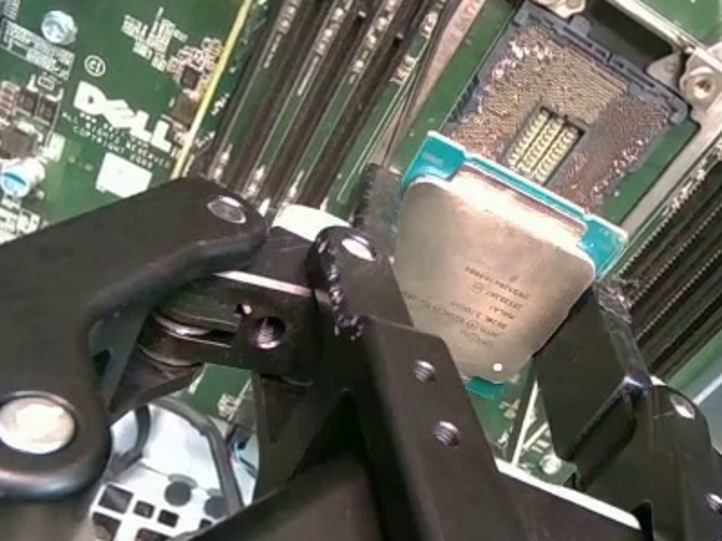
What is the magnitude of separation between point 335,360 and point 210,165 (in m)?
0.121

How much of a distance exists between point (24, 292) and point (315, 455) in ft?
0.128

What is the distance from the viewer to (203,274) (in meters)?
0.098

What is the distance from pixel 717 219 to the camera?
0.635ft

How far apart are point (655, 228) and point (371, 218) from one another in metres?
0.113

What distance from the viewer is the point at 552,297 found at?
0.468 ft

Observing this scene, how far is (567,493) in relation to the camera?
0.088 m

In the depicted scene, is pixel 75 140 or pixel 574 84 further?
pixel 75 140

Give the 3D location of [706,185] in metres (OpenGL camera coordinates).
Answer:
(0.095, 0.024, -0.189)

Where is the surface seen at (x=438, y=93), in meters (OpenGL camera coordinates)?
(0.020, 0.045, -0.185)

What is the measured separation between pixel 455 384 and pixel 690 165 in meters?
0.135

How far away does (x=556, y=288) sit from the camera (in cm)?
14.1

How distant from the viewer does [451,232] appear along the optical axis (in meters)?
0.137

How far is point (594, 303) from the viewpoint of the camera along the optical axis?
138mm

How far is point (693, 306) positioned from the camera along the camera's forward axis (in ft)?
0.690

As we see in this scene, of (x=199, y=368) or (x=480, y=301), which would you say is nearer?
(x=199, y=368)

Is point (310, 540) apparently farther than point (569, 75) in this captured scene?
No

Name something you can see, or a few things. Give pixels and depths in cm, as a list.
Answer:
- cpu [496, 270]: 14.1 cm
